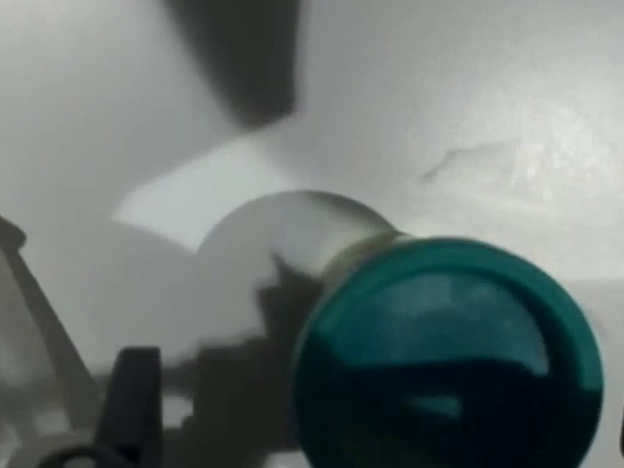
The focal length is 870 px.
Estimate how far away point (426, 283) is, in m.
0.143
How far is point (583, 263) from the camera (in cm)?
19.4
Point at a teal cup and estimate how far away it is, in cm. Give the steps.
Pixel: (447, 369)
Edge pixels: (293, 382), (602, 395)
Apparent size = sqrt((602 - 293)^2 + (395 - 382)^2) = 309 px
Actual size: about 5.0 cm
Depth = focal length * actual size / apparent size = 870 * 5.0 / 309 = 14.1 cm
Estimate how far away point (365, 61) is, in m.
0.187
